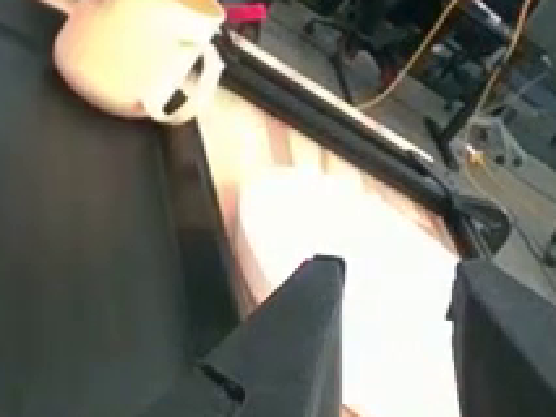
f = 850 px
> Could you estimate how far pixel 330,14 is from the camera? (in mm)
4429 millimetres
> I need to know: is pixel 137,342 nearer the camera than pixel 418,9 is? Write 1 for yes and 0 for no.
1
> What is the depth value of pixel 291,76? (in mm)
828 millimetres
> Which of pixel 520,113 and pixel 296,295 is at the front, depth-wise?
pixel 296,295
> Camera distance of pixel 189,316? (in mm)
436 millimetres
